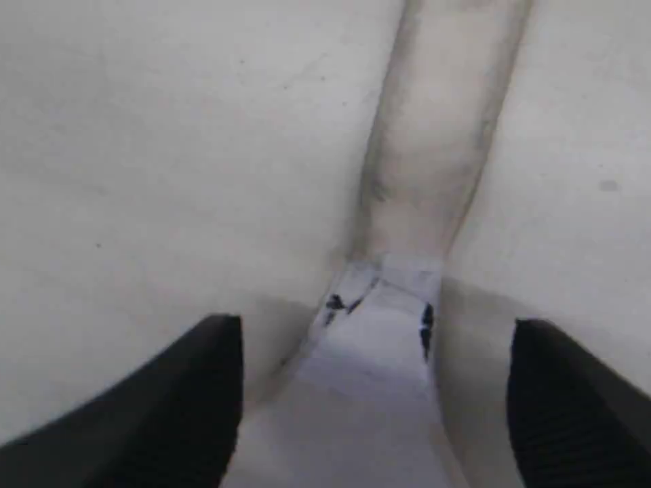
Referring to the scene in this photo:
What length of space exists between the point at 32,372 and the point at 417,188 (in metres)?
0.11

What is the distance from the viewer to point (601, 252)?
13.4 cm

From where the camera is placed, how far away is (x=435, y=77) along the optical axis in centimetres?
13.2

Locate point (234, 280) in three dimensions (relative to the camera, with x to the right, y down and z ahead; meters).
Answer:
(-0.022, 0.009, 0.147)

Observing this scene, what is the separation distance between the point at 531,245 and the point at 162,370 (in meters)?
0.09

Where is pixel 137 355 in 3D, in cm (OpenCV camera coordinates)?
(-4.6, 2.7, 15.3)

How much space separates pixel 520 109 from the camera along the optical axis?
0.13m

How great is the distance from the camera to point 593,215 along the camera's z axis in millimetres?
133

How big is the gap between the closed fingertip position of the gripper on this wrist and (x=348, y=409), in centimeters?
2.9

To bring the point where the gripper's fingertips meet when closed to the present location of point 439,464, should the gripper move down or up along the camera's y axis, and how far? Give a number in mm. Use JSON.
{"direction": "down", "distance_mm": 28}

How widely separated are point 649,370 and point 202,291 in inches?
4.14

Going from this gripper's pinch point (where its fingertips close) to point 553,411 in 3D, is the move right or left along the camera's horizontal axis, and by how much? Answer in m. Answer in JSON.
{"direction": "right", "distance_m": 0.026}

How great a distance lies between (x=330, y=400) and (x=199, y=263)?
0.04 metres

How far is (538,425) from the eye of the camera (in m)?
0.10

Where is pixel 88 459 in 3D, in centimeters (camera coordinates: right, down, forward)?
(-2.6, 2.3, 6.9)

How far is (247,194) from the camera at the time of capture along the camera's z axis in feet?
0.48

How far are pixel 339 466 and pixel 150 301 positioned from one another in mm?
60

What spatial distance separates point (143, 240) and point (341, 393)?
0.06m

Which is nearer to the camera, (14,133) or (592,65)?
(592,65)

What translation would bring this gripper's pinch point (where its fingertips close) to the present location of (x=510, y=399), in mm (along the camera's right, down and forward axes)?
(26, 7, -3)

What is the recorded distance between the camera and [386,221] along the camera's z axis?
0.448 ft

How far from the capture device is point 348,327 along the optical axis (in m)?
0.14

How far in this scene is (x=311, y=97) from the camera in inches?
5.54
